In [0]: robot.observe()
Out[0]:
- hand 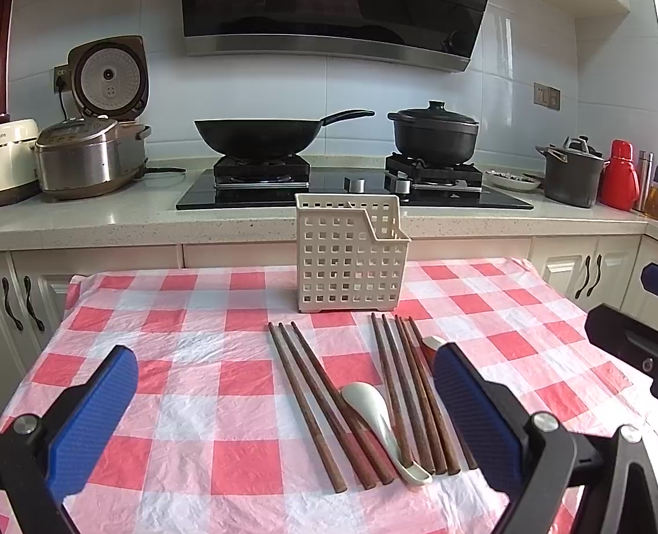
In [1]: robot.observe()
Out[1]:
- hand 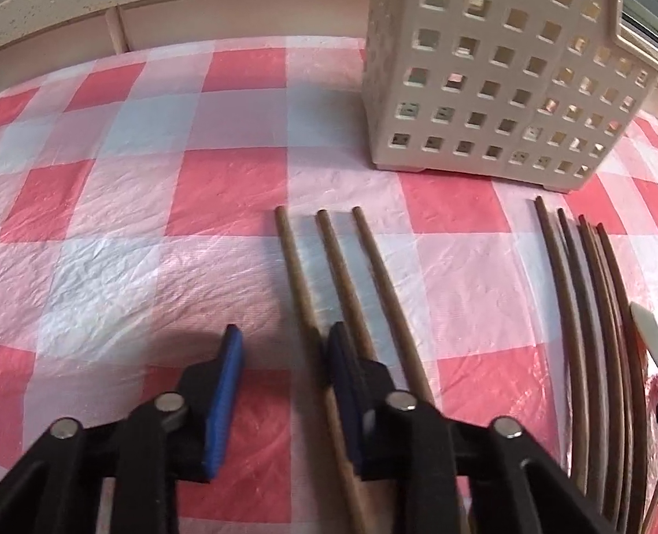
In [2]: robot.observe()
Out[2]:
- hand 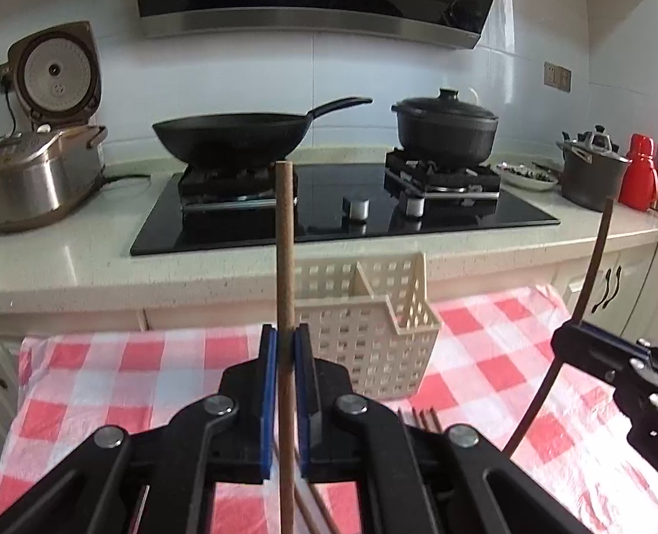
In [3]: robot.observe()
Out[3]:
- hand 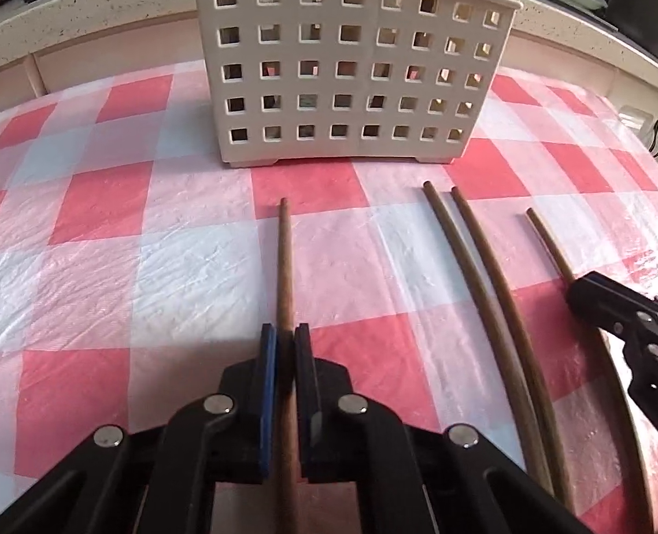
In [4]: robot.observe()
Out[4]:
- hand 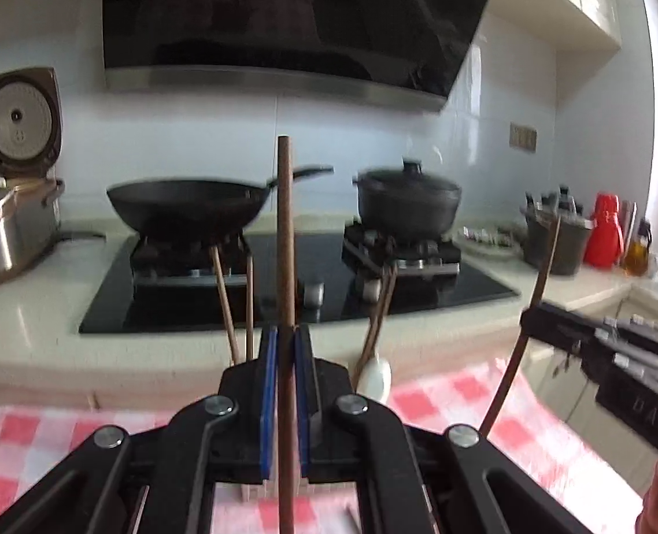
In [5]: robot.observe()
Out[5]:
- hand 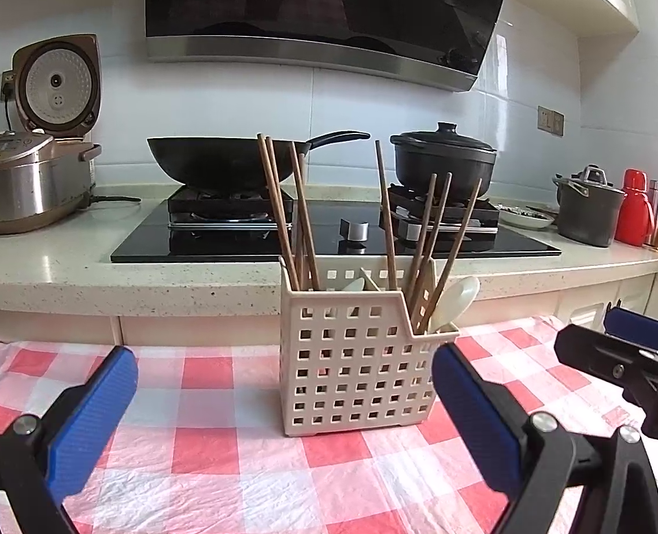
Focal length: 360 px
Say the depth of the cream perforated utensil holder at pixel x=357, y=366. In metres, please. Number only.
0.278
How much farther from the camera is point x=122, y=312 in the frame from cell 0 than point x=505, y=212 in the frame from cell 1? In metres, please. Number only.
0.273
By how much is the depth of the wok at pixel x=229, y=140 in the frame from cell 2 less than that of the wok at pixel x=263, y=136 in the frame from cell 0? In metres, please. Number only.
0.178
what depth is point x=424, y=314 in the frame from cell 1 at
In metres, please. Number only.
0.143
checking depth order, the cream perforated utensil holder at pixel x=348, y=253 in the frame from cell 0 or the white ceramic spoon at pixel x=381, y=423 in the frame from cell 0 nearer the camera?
white ceramic spoon
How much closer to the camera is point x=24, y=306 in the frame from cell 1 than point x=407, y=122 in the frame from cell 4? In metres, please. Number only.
0.902
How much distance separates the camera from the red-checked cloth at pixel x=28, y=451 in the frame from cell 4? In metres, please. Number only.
0.278
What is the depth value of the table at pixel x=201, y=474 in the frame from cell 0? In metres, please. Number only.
0.240
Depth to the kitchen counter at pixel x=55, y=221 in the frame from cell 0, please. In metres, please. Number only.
0.531
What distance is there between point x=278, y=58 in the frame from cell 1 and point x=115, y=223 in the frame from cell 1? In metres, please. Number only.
0.169
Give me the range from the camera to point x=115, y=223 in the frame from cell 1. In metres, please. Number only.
0.150
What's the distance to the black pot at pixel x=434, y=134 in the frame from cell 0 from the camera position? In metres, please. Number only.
0.800
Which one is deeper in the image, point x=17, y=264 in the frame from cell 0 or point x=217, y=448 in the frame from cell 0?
point x=17, y=264 in the frame from cell 0
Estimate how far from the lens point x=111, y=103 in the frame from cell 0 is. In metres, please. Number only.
0.841
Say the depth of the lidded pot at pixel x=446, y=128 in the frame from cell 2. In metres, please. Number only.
0.643
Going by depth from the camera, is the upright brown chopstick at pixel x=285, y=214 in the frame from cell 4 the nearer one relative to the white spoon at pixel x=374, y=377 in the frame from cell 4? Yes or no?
Yes
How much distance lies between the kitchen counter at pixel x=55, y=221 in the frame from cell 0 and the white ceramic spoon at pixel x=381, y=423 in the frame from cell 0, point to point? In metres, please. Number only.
0.652
